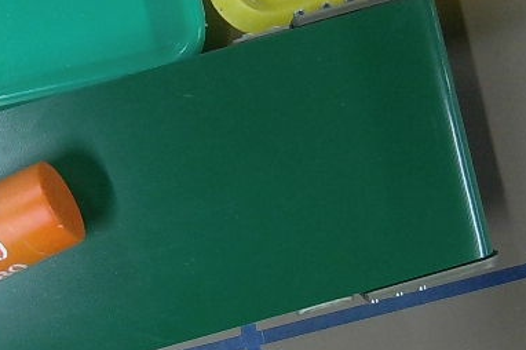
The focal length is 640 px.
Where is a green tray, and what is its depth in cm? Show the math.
Pixel: (263, 178)
Edge pixels: (85, 91), (155, 348)
Apparent size = √((155 - 85)² + (348 - 91)²) = 266 px
Physical size ≈ 14.5 cm
Depth = focal length · physical size / apparent size = 640 · 14.5 / 266 = 34.9 cm
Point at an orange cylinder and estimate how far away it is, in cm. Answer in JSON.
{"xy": [18, 221], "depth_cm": 32.3}
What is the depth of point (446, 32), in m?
0.414
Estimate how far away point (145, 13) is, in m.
0.401
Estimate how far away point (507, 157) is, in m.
0.427
